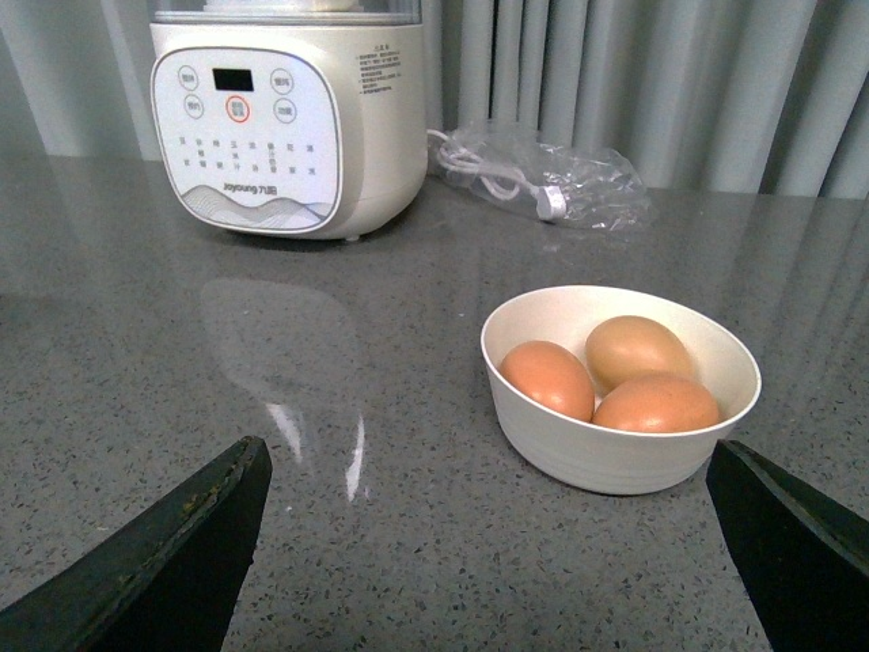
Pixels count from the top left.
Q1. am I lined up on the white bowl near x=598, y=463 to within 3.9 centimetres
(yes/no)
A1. no

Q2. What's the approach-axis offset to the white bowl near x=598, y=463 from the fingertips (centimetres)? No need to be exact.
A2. ~8 centimetres

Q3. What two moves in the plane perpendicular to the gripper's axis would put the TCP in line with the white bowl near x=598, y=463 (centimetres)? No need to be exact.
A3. right: 5 centimetres, down: 8 centimetres

